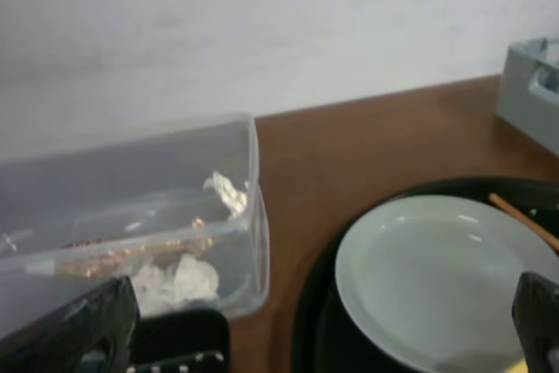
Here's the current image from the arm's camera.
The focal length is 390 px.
### Give the depth of the round black tray at x=334, y=349 relative to the camera.
29.3 cm

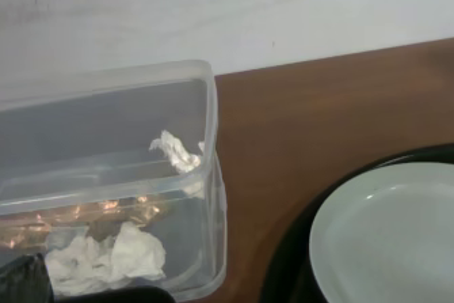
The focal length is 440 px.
### Give the depth of the plate at x=408, y=222 relative to the camera.
34.1 cm

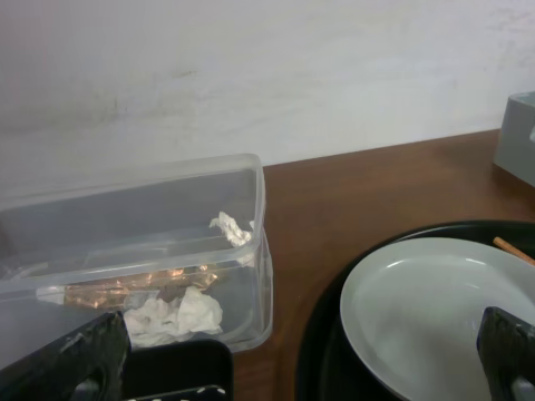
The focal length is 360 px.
### Give the depth of the plate at x=422, y=285 relative to the camera.
34.2 cm

